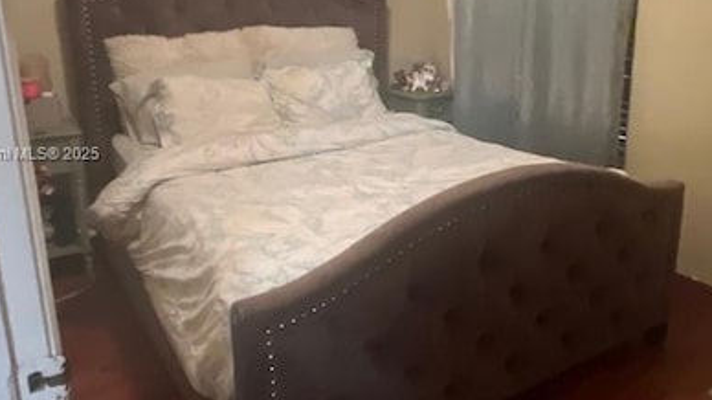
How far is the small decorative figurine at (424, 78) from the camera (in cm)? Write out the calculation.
Edge pixels: (392, 84), (449, 84)
Real size ≈ 34.2 cm
Size in pixels = 449 - 392 = 57 px
Focal length ≈ 630 px
Distance = focal length * real size / size in pixels = 630 * 34.2 / 57 = 378.0 cm
